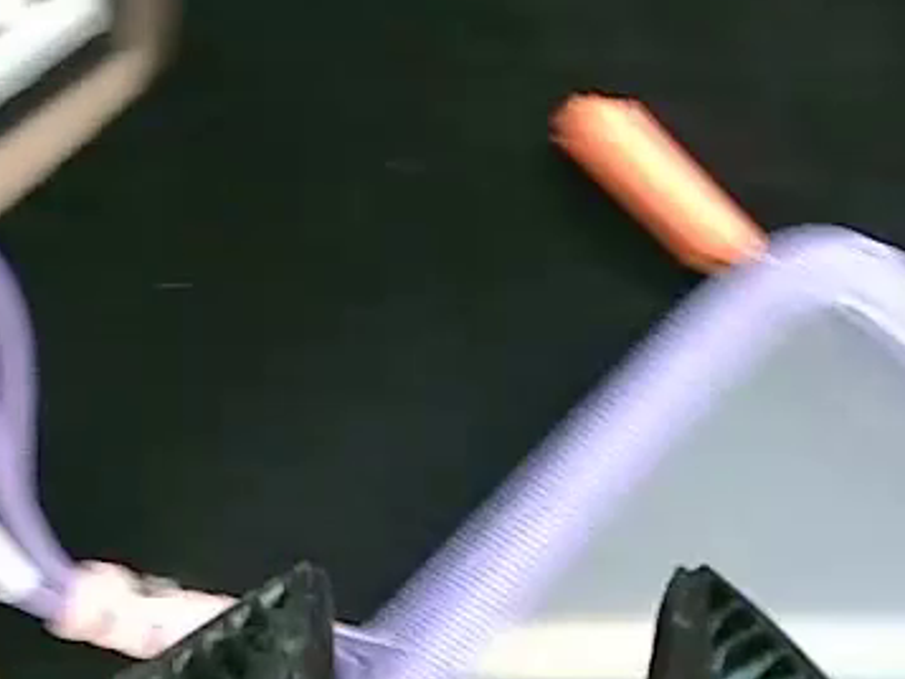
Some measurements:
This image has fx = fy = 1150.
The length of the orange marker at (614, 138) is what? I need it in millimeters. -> 46 mm
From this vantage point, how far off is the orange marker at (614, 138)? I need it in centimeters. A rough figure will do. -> 22 cm
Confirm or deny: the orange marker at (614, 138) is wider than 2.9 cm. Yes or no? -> No
